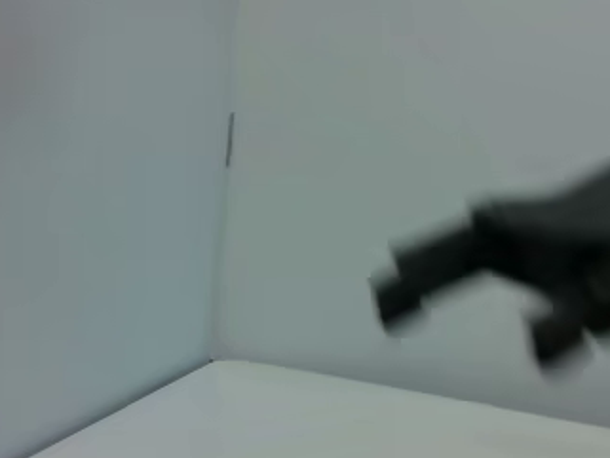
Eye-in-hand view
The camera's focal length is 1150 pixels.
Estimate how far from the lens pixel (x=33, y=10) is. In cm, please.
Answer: I'd say 65.7 cm.
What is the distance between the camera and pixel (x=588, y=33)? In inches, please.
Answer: Roughly 35.3 in.
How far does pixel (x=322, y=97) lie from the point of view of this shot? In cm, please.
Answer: It's 95.2 cm away.
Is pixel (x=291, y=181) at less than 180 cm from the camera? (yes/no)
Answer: Yes
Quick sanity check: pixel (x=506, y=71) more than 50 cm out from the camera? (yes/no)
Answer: Yes
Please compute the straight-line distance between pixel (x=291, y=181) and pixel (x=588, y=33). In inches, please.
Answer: Roughly 10.2 in.
